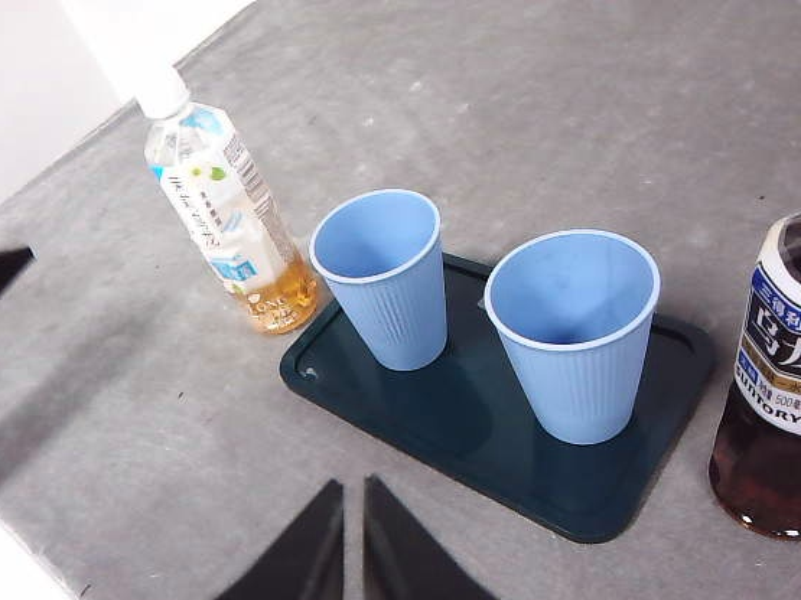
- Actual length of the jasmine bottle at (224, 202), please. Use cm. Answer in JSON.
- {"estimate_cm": 20.6}
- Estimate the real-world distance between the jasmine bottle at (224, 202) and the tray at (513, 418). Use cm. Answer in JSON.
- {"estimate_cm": 23.8}
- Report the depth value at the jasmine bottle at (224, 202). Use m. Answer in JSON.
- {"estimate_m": 0.441}
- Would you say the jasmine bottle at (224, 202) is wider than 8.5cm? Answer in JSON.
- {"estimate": false}
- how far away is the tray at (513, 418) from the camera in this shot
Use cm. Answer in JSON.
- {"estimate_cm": 41.0}
